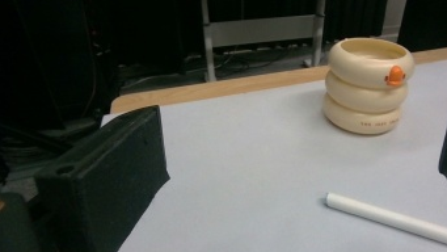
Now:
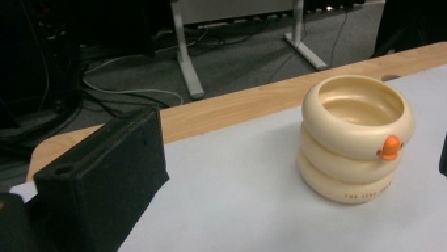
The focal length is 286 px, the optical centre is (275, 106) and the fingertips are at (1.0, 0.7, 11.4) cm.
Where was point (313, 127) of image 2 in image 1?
[336, 66]
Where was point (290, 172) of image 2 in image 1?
[317, 116]
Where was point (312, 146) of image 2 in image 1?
[335, 84]
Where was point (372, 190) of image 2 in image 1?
[383, 120]
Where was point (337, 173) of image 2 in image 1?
[354, 103]
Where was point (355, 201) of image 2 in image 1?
[370, 131]
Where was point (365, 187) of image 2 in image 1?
[377, 116]
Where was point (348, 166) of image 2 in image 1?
[363, 94]
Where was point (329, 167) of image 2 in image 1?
[348, 98]
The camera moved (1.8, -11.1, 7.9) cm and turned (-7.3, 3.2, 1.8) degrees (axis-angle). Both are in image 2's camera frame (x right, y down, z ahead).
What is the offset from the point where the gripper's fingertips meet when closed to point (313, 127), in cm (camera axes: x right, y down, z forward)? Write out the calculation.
In image 1: (336, 66)
Lens distortion: small
With the camera's turn undone = (336, 66) rotated by (7.3, -3.2, -1.8) degrees = (319, 27)
Disparity in y = 27 - 127 = -100 px
Pixels from centre = 27 - 106 = -79 px
Depth = (focal length * move down - pixels from centre * move ahead) / disparity = (286 * (-11.1) - (-79) * 7.9) / (-100) = (-3174.6 - (-624.1)) / (-100) = -2550.5 / (-100) = 25.5 cm
Right of the camera = (x - centre x) * depth / focal length = (313 - 275) * 25.5 / 286 = 3.4 cm
Down from the camera = (y - centre y) * depth / focal length = (127 - 106) * 25.5 / 286 = 1.9 cm
From the fingertips = (right, down, depth) - fingertips = (3.4, 1.9, 25.5) - (1.0, 0.7, 11.4) = (2.4, 1.2, 14.1) cm
Would the fingertips close on that exact spot? no
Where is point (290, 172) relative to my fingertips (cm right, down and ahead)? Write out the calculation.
In image 1: (317, 116)
Lens distortion: small
With the camera's turn undone = (317, 116) rotated by (7.3, -3.2, -1.8) degrees = (301, 78)
Disparity in y = 78 - 172 = -94 px
Pixels from centre = 78 - 106 = -28 px
Depth = (focal length * move down - pixels from centre * move ahead) / disparity = (286 * (-11.1) - (-28) * 7.9) / (-94) = (-3174.6 - (-221.2)) / (-94) = -2953.4 / (-94) = 31.4 cm
Right of the camera = (x - centre x) * depth / focal length = (290 - 275) * 31.4 / 286 = 1.6 cm
Down from the camera = (y - centre y) * depth / focal length = (172 - 106) * 31.4 / 286 = 7.2 cm
From the fingertips = (right, down, depth) - fingertips = (1.6, 7.2, 31.4) - (1.0, 0.7, 11.4) = (0.6, 6.5, 20.0) cm
Would the fingertips close on that exact spot? no
